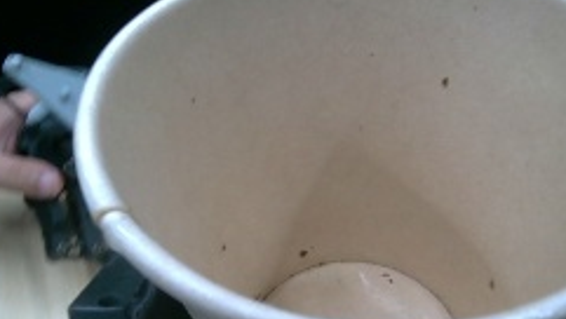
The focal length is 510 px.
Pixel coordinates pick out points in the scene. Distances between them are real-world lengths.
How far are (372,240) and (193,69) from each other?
82mm

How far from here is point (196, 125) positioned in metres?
0.088

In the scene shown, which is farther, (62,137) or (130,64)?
(62,137)

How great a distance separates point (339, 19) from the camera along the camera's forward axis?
93 millimetres

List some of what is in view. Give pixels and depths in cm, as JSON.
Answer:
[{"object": "cup", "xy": [379, 195], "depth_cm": 13.0}]

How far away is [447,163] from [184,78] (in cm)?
5.8

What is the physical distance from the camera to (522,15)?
0.082 meters

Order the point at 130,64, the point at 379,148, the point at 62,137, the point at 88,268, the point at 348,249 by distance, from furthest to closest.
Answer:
1. the point at 88,268
2. the point at 62,137
3. the point at 348,249
4. the point at 379,148
5. the point at 130,64

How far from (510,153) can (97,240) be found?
303 millimetres

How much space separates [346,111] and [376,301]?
5.9cm

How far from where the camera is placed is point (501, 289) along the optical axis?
0.101 metres

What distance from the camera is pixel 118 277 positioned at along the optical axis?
0.077 metres

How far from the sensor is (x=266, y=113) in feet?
0.326

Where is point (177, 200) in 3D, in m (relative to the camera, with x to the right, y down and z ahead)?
(-0.017, 0.007, 0.084)

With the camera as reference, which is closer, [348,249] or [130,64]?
[130,64]

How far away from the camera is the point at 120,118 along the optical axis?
0.231 feet

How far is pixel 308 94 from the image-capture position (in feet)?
0.335

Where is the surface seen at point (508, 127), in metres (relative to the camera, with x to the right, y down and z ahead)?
(0.040, -0.006, 0.090)
